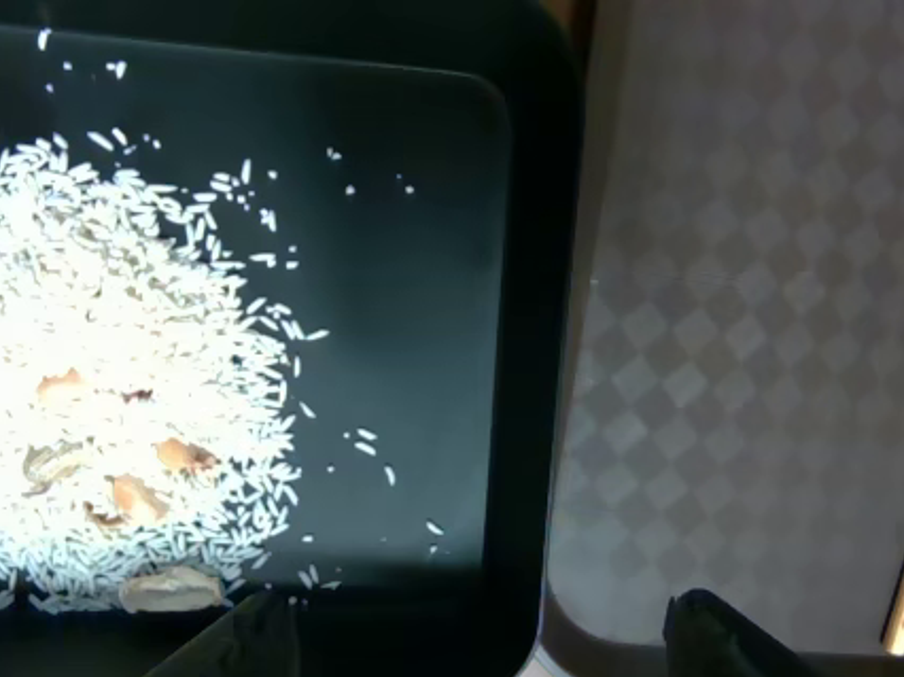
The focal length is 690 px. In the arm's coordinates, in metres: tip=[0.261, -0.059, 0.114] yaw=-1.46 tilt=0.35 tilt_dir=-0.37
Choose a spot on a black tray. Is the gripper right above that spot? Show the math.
Black tray: pixel (425, 83)
Going straight down, the gripper lands at: (408, 433)
Gap right in the image ≈ 0.005 m
Gap up in the image ≈ 0.102 m
Image right, in the arm's axes = (cos(yaw), sin(yaw)) = (cos(-1.46), sin(-1.46)) = (0.111, -0.994)
Image up, in the arm's axes = (-sin(yaw), cos(yaw)) = (0.994, 0.111)
Move = gap right · image right + gap up · image up = 0.005 · (0.111, -0.994) + 0.102 · (0.994, 0.111) = (0.102, 0.006) m
Target = tip + move = (0.261, -0.059) + (0.102, 0.006) = (0.363, -0.053) m
Distance to move = √(0.102² + 0.006²) = 0.102 m
Lined up (within 0.02 m)? 0.102 ≥ 0.02, so no
